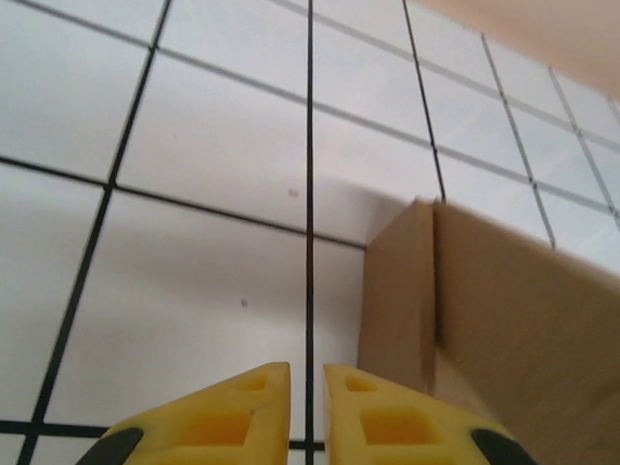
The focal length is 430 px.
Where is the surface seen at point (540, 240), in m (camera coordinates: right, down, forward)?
(0.169, 0.006, 0.316)

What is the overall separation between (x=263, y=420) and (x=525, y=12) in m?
0.55

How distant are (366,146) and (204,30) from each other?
128 millimetres

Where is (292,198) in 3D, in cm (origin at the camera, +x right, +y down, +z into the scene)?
(-1.0, -1.8, 23.4)

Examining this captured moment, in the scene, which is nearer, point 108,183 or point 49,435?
point 49,435

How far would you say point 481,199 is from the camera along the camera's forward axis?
1.012ft

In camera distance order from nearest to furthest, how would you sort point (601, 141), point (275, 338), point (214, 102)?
1. point (275, 338)
2. point (214, 102)
3. point (601, 141)

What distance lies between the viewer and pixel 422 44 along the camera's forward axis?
385 mm

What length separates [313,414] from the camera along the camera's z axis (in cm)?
18.3

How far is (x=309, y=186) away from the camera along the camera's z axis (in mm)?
243

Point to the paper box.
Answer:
(530,323)

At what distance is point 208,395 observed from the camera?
0.07 metres

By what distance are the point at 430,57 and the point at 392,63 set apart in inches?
2.13

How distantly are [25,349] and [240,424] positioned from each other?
0.383ft

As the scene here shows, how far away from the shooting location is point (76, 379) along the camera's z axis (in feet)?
0.49

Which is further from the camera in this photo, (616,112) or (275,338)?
(616,112)

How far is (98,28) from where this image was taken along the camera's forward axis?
0.23 meters

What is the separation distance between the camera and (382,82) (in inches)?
12.87
